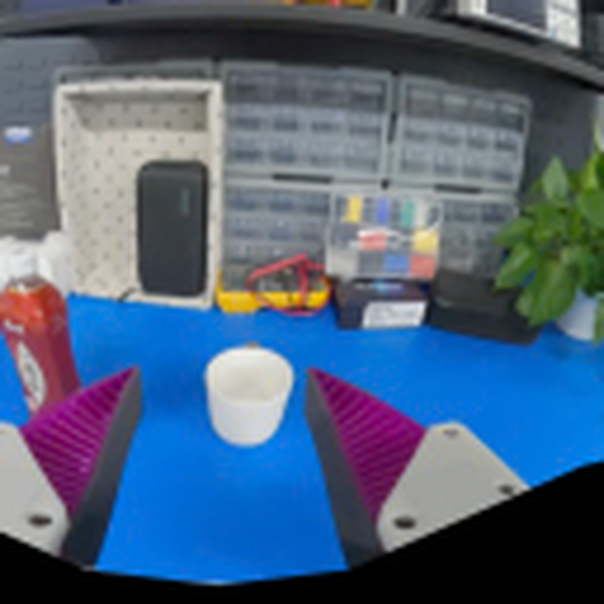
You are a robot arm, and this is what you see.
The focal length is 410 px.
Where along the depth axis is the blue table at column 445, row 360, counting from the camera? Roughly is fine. 596 millimeters
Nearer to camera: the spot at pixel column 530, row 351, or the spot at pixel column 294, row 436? the spot at pixel column 294, row 436
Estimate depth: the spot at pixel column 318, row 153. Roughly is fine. 634 millimeters
